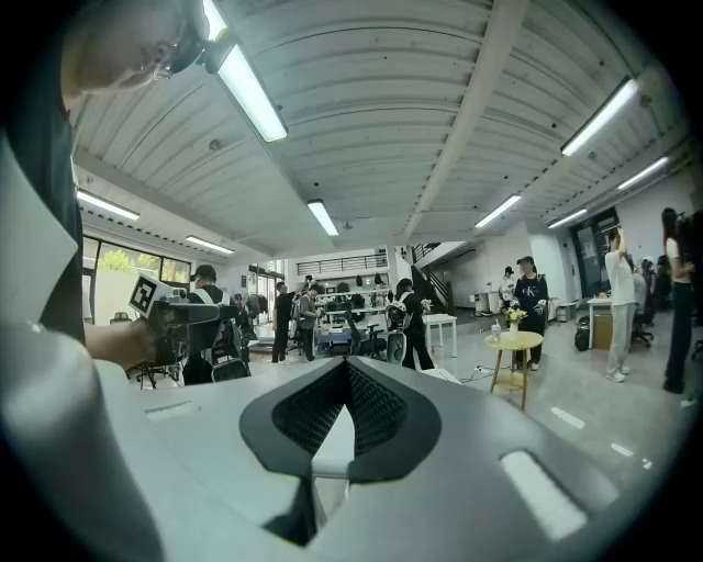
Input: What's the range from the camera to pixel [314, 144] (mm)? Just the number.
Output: 1473
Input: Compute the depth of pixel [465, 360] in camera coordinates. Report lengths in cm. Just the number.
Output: 233.2
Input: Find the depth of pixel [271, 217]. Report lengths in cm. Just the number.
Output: 286.4
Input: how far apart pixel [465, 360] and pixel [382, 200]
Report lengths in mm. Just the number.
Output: 3116
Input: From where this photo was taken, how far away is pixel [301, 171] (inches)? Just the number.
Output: 73.1
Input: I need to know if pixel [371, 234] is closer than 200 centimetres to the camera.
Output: Nope
